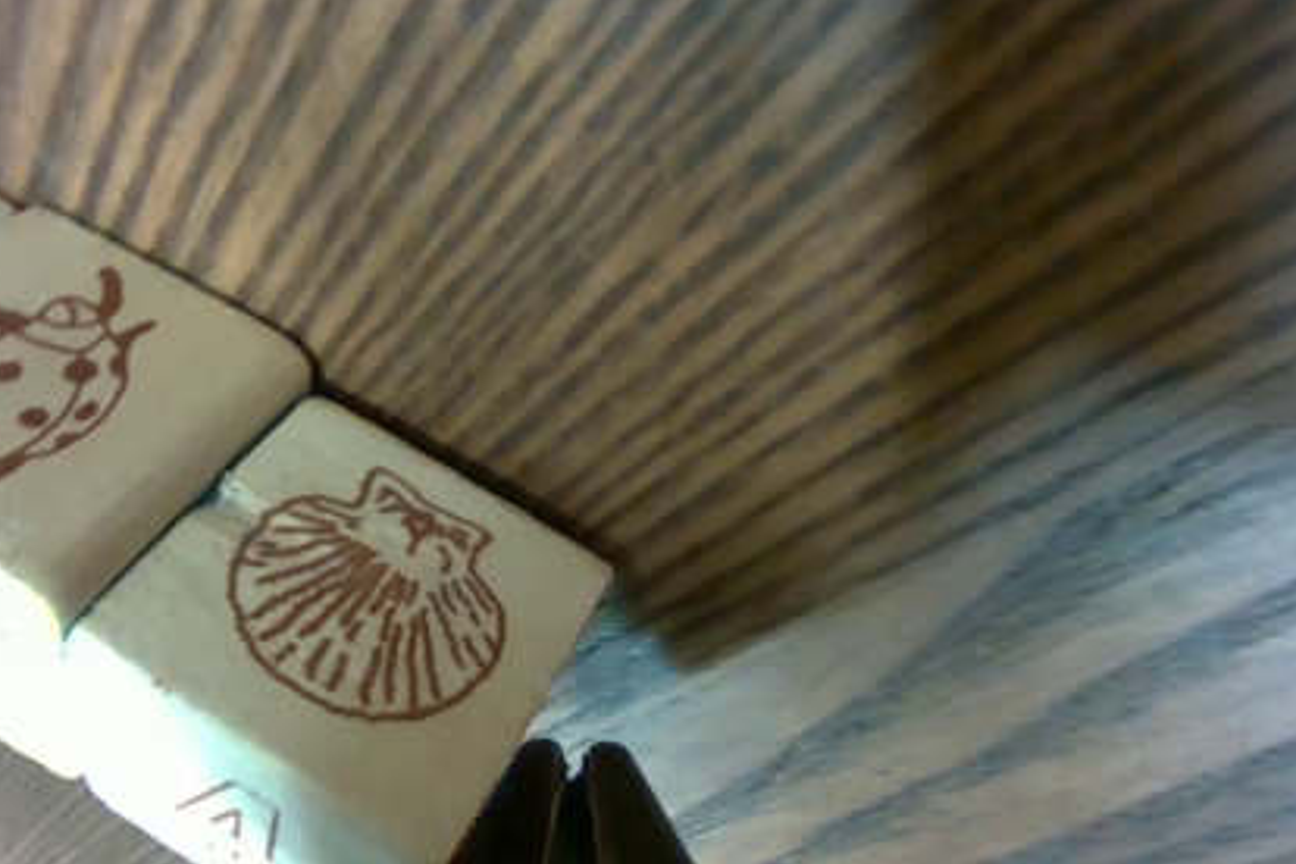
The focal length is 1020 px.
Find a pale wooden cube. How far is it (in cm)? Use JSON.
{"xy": [314, 658], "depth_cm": 7.6}
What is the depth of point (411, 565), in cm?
8.3
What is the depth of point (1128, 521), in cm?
6.9
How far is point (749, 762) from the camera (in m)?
0.10
